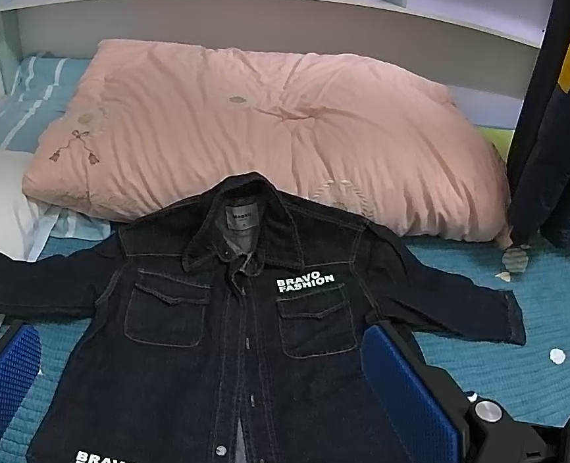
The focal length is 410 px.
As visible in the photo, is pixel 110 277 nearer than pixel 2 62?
Yes

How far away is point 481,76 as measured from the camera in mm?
1200

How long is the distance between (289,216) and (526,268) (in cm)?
54.8

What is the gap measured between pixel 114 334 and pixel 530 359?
68.2cm

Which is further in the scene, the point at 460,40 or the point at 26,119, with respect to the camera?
the point at 460,40

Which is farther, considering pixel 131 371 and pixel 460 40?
pixel 460 40

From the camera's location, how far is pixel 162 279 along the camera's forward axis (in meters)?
0.63

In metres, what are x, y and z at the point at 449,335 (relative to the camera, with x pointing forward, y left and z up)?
(0.616, -0.276, -0.168)

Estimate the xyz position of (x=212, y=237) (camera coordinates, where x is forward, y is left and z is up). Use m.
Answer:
(0.661, 0.119, -0.009)

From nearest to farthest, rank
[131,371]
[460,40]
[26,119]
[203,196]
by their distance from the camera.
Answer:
1. [131,371]
2. [203,196]
3. [26,119]
4. [460,40]

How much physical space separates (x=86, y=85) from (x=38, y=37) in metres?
0.48

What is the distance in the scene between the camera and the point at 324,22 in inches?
41.50

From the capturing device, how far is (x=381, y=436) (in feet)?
1.54

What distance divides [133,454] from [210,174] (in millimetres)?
443

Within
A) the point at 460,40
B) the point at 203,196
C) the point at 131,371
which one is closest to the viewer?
the point at 131,371

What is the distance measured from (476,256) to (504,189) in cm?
14.8

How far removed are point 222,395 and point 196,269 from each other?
0.770 ft

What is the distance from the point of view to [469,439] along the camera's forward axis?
75 millimetres

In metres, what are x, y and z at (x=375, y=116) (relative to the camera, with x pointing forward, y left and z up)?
(0.727, -0.175, 0.211)

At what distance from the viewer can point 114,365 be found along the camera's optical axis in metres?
0.49

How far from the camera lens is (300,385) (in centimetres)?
52.3

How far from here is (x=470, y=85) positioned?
1222mm

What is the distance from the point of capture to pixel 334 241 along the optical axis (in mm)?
698
